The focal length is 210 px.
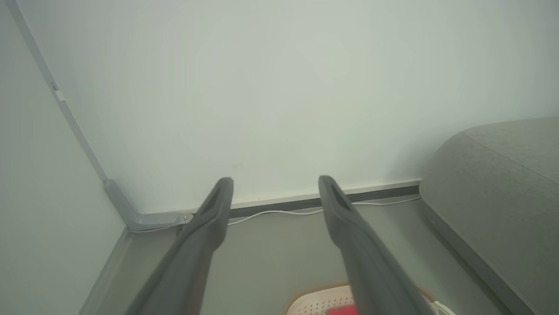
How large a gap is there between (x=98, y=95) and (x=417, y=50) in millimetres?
821

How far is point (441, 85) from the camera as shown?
614 mm

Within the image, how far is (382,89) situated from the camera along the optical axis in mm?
598

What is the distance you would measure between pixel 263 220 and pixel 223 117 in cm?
39.0

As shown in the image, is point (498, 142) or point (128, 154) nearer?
point (498, 142)

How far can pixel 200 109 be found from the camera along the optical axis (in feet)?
1.852

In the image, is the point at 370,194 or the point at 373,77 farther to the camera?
the point at 370,194

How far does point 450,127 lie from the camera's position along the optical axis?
27.79 inches

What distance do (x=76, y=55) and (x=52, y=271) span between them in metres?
0.476

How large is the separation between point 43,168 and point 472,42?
1.087 meters

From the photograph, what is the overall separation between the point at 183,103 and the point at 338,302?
1.937 feet

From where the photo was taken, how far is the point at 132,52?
471mm

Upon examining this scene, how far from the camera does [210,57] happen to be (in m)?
0.503

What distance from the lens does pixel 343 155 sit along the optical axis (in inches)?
28.01

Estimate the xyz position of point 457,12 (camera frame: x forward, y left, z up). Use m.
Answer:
(0.507, -0.442, 0.383)

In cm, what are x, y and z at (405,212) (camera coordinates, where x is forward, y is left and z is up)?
(77.3, -45.4, -17.2)

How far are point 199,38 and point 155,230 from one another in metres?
0.646

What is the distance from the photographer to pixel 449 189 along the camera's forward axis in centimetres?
55.7

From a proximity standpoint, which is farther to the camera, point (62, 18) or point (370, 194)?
point (370, 194)

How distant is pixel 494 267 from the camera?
44.5 centimetres

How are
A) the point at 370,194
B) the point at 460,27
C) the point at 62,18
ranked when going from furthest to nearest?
the point at 370,194 > the point at 460,27 > the point at 62,18

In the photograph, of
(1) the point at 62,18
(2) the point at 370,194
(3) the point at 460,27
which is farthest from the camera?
(2) the point at 370,194

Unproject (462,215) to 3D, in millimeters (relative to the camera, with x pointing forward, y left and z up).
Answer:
(522, -457, -126)
